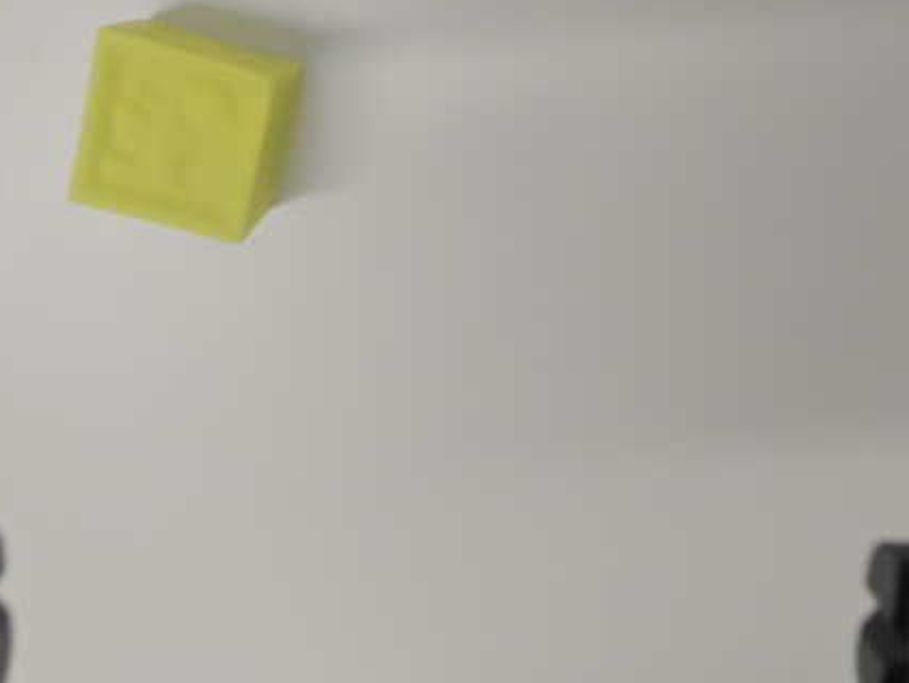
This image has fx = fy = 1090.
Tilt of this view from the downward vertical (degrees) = 18
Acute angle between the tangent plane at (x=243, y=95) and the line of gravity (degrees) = 85
